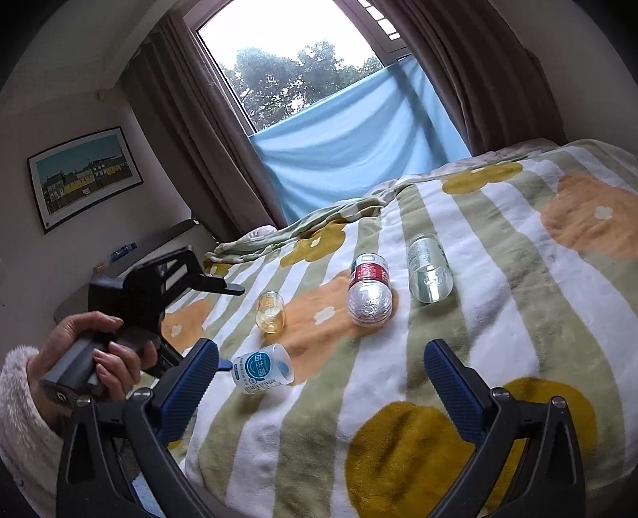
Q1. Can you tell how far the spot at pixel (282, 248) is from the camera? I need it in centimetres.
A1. 92.6

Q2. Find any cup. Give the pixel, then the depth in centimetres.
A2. (262, 368), 29.7 cm

